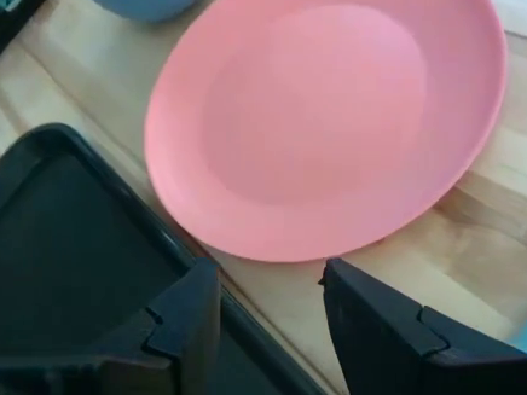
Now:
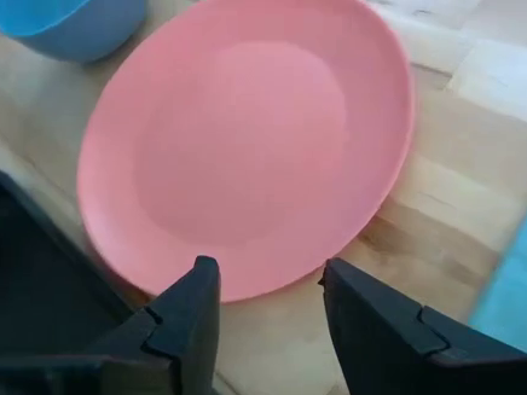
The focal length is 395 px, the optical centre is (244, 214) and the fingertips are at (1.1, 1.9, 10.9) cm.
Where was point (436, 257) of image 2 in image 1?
[518, 232]
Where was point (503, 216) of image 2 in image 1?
out of view
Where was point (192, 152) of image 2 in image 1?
[260, 116]
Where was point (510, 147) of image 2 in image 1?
out of view
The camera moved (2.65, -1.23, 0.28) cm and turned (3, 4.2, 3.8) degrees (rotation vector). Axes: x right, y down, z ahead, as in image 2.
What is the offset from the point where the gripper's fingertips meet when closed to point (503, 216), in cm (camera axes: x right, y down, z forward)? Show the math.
Match in image 1: out of view, so can't triangulate
Estimated depth ≈ 20.9 cm
Right of the camera ≈ 13.9 cm
Down from the camera ≈ 0.1 cm
Offset = (right, down, depth) − fingertips = (13.9, 0.1, 20.9) − (1.1, 1.9, 10.9) = (12.8, -1.8, 10.0) cm
Would closing now pinch that exact spot? no
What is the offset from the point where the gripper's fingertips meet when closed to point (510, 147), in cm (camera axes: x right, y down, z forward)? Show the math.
Match in image 1: out of view, so can't triangulate
Estimated depth ≈ 22.0 cm
Right of the camera ≈ 15.0 cm
Down from the camera ≈ -3.7 cm
Offset = (right, down, depth) − fingertips = (15.0, -3.7, 22.0) − (1.1, 1.9, 10.9) = (13.9, -5.6, 11.1) cm
Would closing now pinch that exact spot? no
